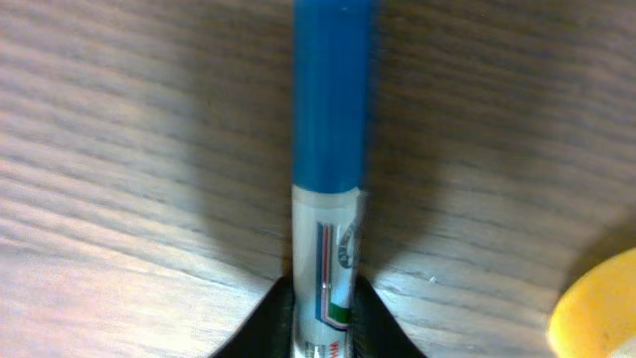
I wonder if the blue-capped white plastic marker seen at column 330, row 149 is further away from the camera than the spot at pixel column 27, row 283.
No
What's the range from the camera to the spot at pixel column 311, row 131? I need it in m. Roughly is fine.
0.07 metres
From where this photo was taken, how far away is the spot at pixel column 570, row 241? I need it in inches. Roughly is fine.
3 inches
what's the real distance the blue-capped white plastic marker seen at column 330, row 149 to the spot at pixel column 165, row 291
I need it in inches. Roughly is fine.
3 inches
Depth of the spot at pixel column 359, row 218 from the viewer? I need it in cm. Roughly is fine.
8 centimetres
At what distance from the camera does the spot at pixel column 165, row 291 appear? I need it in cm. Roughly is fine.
10 centimetres
